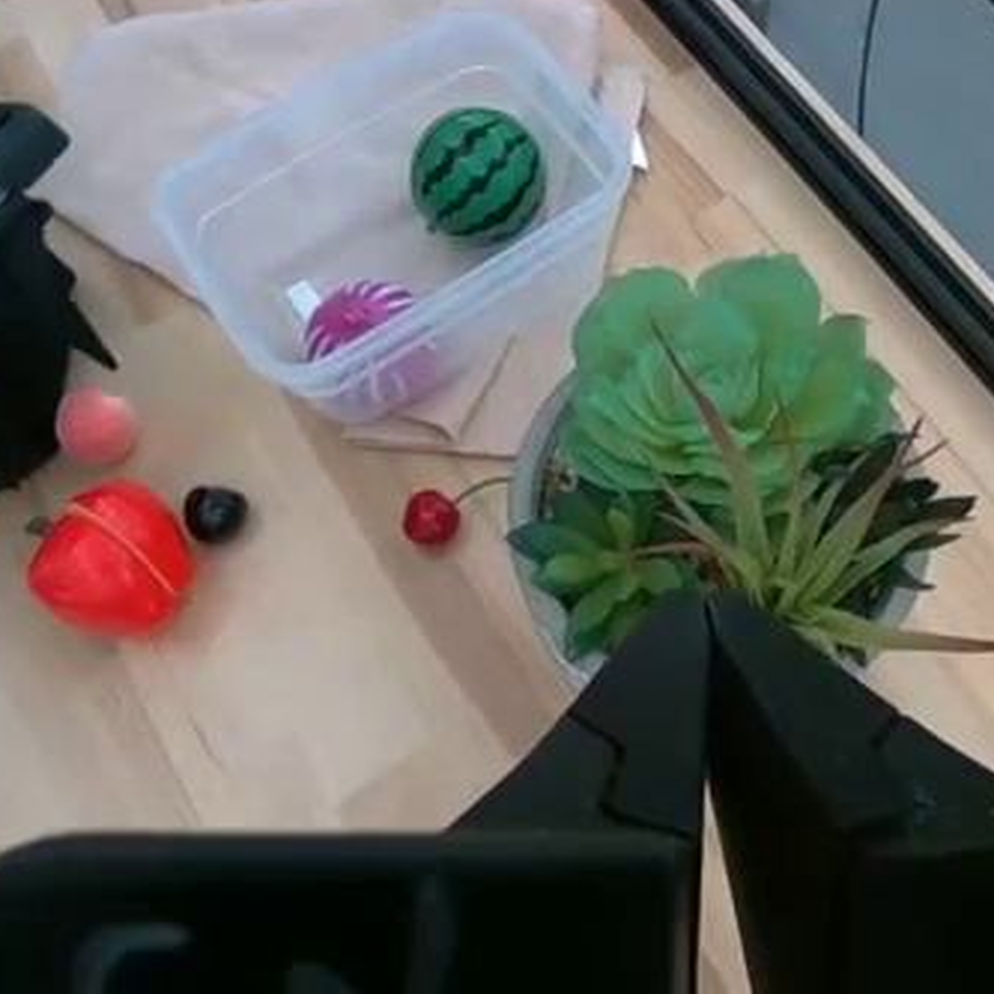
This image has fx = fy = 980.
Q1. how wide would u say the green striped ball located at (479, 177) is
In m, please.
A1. around 0.058 metres

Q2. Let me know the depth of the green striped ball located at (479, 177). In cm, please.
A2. around 41.7 centimetres

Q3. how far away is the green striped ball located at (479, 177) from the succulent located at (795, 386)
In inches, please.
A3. around 8.0 inches

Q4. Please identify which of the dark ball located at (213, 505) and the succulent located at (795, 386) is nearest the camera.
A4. the succulent

